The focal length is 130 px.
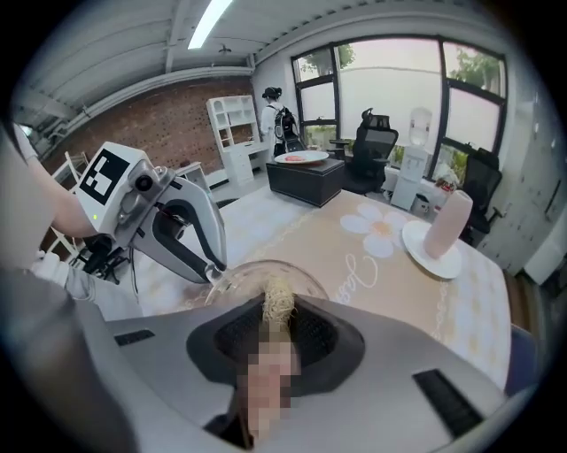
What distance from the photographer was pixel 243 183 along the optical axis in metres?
2.853

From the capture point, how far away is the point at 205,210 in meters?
0.120

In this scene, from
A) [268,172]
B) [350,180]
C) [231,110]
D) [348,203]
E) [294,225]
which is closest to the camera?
[294,225]

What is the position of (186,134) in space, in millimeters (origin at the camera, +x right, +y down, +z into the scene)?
(-1862, -1902, 1995)

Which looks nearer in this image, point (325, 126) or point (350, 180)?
point (350, 180)

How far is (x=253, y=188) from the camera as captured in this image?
2580 mm

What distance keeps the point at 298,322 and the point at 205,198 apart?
5.41 inches

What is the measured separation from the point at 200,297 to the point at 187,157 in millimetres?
3145

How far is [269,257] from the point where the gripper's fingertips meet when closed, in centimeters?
13.4

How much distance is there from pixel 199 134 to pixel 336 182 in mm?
3165

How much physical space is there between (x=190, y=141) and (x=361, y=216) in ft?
10.633

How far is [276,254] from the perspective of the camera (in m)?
0.244

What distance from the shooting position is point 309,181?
1.035 feet

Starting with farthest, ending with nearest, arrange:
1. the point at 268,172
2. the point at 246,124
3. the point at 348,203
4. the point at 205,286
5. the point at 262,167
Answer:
the point at 262,167 → the point at 246,124 → the point at 268,172 → the point at 348,203 → the point at 205,286

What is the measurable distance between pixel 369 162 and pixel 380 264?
1.576 metres

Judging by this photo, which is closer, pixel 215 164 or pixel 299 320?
pixel 299 320

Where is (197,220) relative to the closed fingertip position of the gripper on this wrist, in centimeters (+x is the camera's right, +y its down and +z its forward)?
(-7.4, -6.2, 1.1)

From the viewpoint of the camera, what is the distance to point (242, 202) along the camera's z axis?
420 mm

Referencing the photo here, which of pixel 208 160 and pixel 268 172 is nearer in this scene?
pixel 268 172

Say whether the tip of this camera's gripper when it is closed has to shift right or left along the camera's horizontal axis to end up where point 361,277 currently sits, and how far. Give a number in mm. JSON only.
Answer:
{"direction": "right", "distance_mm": 133}

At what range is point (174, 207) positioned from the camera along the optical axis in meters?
0.123

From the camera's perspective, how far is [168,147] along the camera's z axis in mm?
1890

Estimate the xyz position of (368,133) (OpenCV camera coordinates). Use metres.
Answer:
(1.029, -1.132, 1.199)

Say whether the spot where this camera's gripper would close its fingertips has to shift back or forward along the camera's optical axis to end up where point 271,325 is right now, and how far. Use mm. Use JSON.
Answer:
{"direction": "back", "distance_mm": 20}

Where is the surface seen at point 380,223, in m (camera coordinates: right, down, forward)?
(0.230, -0.014, 0.265)

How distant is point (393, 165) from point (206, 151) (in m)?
3.574

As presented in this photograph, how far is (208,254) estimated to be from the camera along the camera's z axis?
0.369 ft
